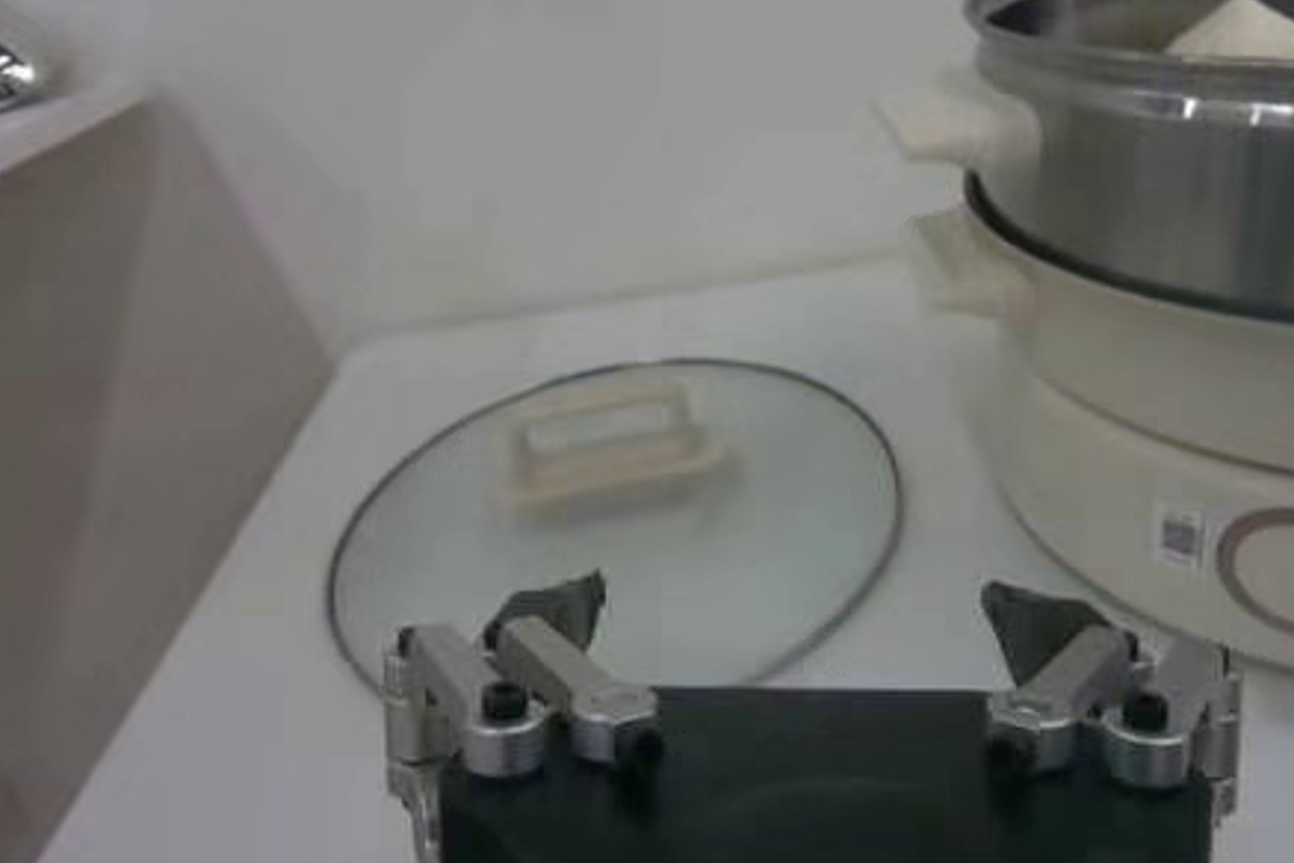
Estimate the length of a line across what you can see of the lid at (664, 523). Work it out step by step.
Physical size ≈ 28.1 cm
Edges: (353, 523), (899, 523)
Size in pixels = 899 - 353 = 546 px
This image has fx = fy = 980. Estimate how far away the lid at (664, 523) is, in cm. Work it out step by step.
Depth = focal length × physical size / size in pixels = 980 × 28.1 / 546 = 50.4 cm
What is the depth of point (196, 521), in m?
0.808
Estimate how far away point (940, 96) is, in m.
0.358
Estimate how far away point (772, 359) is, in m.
0.605
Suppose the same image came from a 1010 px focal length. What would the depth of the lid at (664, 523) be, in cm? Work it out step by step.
Depth = focal length × physical size / size in pixels = 1010 × 28.1 / 546 = 52.0 cm
